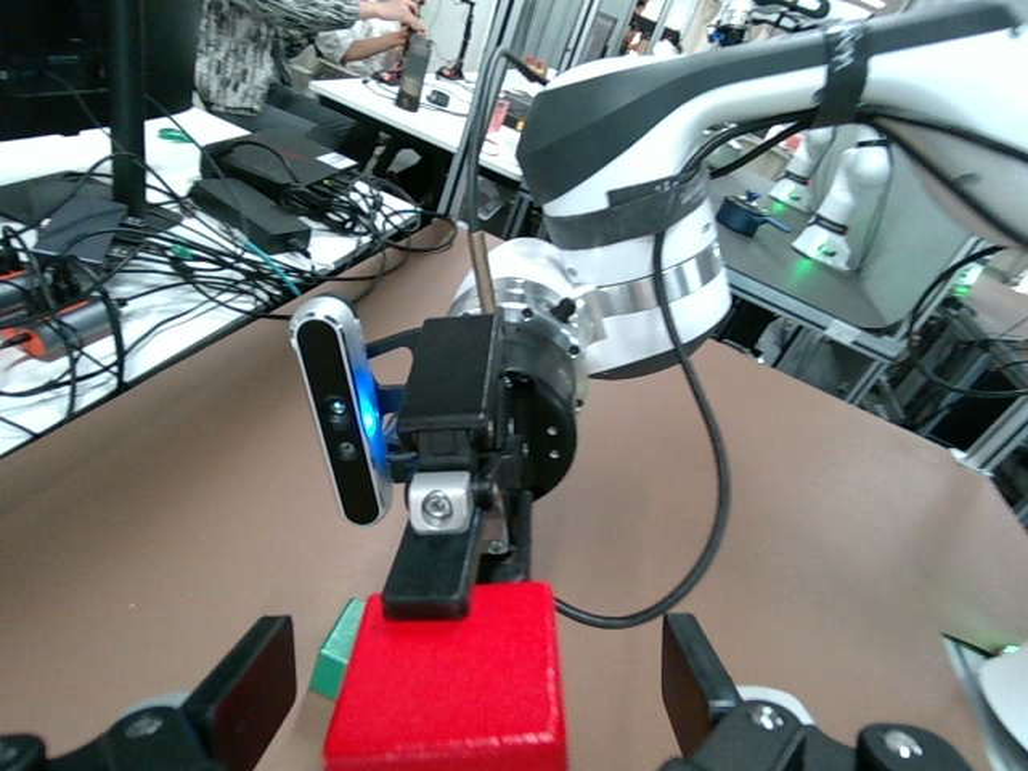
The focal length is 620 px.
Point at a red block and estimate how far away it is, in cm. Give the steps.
Position in the image: (448, 673)
Endpoints: (346, 676), (559, 676)
Size in pixels = 559 - 346 = 213 px
Real size ≈ 5.5 cm
Depth = focal length · real size / size in pixels = 620 · 5.5 / 213 = 16.0 cm
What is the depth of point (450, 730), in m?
0.145
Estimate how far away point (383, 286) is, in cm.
103.6
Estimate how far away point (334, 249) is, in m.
1.094
